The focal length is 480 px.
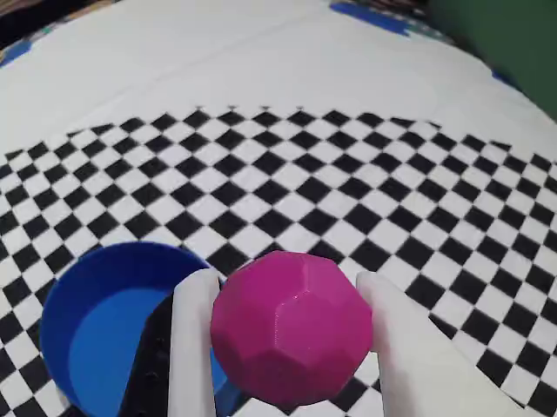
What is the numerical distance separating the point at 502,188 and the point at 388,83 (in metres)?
0.156

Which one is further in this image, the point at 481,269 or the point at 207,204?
the point at 207,204

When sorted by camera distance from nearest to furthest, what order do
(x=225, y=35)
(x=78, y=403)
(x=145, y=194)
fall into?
(x=78, y=403) < (x=145, y=194) < (x=225, y=35)

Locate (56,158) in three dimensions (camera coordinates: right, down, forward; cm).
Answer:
(-20.6, -3.7, 33.0)

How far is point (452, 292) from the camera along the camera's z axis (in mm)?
269

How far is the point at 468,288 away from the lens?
271 millimetres

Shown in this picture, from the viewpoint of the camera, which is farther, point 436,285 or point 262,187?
point 262,187

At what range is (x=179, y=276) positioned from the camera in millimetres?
240

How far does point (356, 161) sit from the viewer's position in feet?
1.141

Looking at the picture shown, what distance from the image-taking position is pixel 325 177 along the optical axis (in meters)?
0.332

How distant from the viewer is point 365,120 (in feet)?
1.266

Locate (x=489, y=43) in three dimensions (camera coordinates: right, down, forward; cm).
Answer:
(19.6, -18.0, 46.9)

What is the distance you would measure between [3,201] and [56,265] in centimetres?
9.1

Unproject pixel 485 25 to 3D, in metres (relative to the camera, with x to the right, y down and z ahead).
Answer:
(0.192, -0.200, 0.464)

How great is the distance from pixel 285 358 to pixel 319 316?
11 millimetres

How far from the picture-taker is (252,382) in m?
0.091

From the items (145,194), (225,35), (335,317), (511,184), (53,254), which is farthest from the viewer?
(225,35)

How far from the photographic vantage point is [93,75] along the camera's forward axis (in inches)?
16.62

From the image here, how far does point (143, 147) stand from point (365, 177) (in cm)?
16.9

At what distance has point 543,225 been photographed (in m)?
0.313

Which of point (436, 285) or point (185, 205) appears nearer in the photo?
point (436, 285)

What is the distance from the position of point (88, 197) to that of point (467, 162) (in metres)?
0.286

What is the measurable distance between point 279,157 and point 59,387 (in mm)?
228
